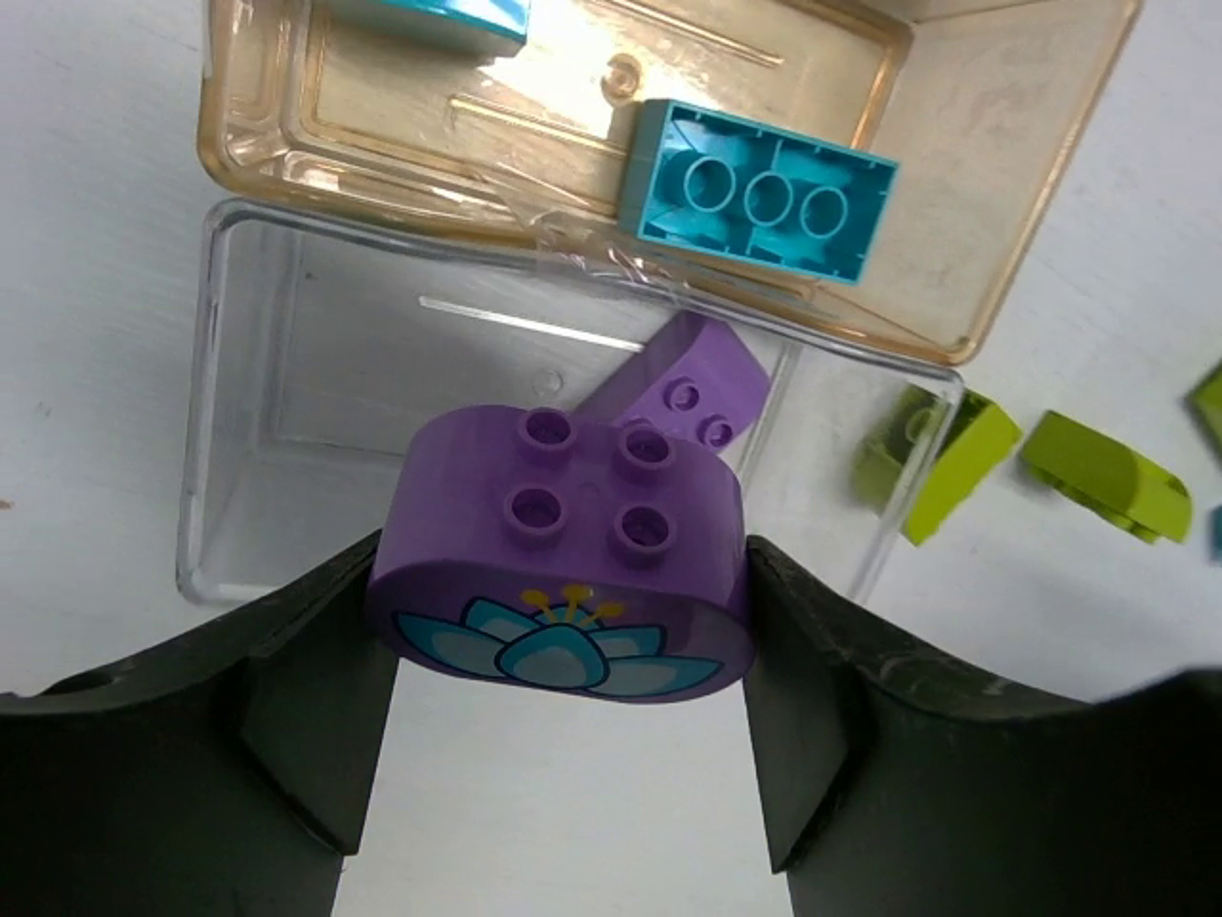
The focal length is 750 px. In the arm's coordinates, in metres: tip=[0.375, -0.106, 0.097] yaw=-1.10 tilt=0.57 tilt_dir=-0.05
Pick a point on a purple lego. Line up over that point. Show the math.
Purple lego: at (562, 553)
Going straight down, the gripper lands at: (569, 550)
Offset right in the picture ≈ -0.010 m
Offset up in the picture ≈ 0.020 m
Picture right, in the arm's axes = (cos(yaw), sin(yaw)) = (cos(-1.10), sin(-1.10)) = (0.454, -0.891)
Picture up, in the arm's axes = (-sin(yaw), cos(yaw)) = (0.891, 0.454)
Move = offset right × picture right + offset up × picture up = -0.010 × (0.454, -0.891) + 0.020 × (0.891, 0.454) = (0.013, 0.018) m
Target = tip + move = (0.375, -0.106) + (0.013, 0.018) = (0.388, -0.088) m
Length of the move = √(0.013² + 0.018²) = 0.022 m
Lined up before the move (within 0.02 m)? 0.022 ≥ 0.02, so no
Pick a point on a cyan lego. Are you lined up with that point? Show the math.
Cyan lego: at (722, 186)
Going straight down, the gripper lands at: (569, 550)
Offset right in the picture ≈ 0.054 m
Offset up in the picture ≈ 0.066 m
Picture right, in the arm's axes = (cos(yaw), sin(yaw)) = (cos(-1.10), sin(-1.10)) = (0.454, -0.891)
Picture up, in the arm's axes = (-sin(yaw), cos(yaw)) = (0.891, 0.454)
Move = offset right × picture right + offset up × picture up = 0.054 × (0.454, -0.891) + 0.066 × (0.891, 0.454) = (0.083, -0.018) m
Target = tip + move = (0.375, -0.106) + (0.083, -0.018) = (0.458, -0.124) m
Length of the move = √(0.083² + (-0.018)²) = 0.085 m
Lined up (within 0.02 m)? 0.085 ≥ 0.02, so no
